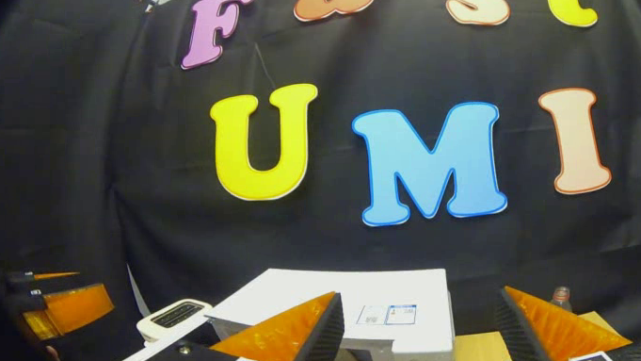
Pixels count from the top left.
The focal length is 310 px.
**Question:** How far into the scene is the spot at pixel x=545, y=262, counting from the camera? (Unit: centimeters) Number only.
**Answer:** 54.3

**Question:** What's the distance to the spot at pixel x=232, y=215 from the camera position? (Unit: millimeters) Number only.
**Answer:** 784

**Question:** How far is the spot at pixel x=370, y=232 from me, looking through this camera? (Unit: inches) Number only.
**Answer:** 26.9

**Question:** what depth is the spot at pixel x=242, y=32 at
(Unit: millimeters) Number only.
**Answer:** 765

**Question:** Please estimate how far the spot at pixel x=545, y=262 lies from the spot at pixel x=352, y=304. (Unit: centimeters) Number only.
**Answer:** 47.9

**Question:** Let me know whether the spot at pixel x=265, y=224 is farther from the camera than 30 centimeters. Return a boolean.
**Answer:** True

